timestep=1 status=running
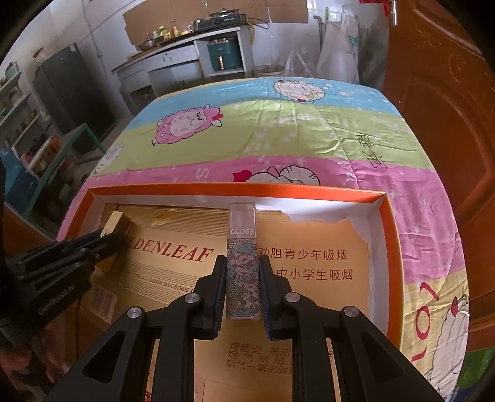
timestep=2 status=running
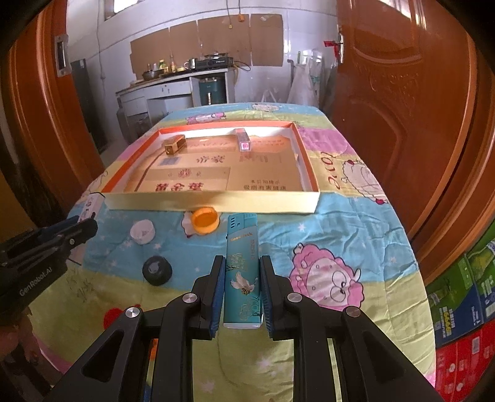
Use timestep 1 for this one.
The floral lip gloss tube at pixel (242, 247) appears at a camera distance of 121 mm.
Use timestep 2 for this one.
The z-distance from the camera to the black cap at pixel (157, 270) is 164 mm.
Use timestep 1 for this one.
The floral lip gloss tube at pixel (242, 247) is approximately 20 mm in width.
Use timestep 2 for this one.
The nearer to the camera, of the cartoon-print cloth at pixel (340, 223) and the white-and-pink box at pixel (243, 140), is the cartoon-print cloth.
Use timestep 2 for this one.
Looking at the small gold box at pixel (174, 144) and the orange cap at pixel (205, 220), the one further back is the small gold box.
